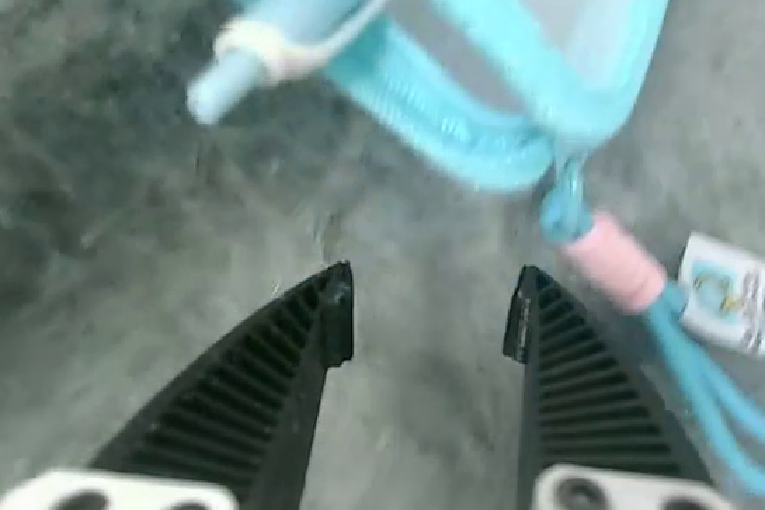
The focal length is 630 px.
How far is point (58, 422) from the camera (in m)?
0.16
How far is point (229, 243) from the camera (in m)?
0.17
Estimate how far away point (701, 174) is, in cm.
20.2
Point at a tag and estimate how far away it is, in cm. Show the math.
Pixel: (722, 291)
Edges: (712, 342), (743, 248)
Size in the image = sqrt((743 - 712)^2 + (342 - 248)^2) = 99 px
Physical size: about 3.1 cm
Distance from the camera = focal length * physical size / size in the image = 630 * 3.1 / 99 = 19.7 cm
